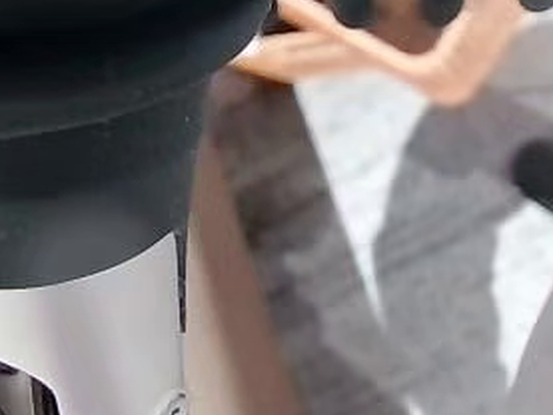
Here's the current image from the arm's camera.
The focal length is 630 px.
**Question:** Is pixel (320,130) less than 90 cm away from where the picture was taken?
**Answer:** Yes

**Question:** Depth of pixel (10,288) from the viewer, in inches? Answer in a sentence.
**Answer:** The camera is separated from pixel (10,288) by 2.8 in.

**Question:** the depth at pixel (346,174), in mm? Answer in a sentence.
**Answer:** From the viewpoint of this photo, pixel (346,174) is 663 mm away.

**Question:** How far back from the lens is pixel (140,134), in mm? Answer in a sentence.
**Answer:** Pixel (140,134) sits 64 mm from the camera.

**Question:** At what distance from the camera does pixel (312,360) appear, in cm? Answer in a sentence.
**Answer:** The estimated depth of pixel (312,360) from the camera is 66.6 cm.

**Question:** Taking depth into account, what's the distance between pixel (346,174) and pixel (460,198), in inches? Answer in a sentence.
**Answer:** The distance of pixel (346,174) from pixel (460,198) is about 4.8 in.

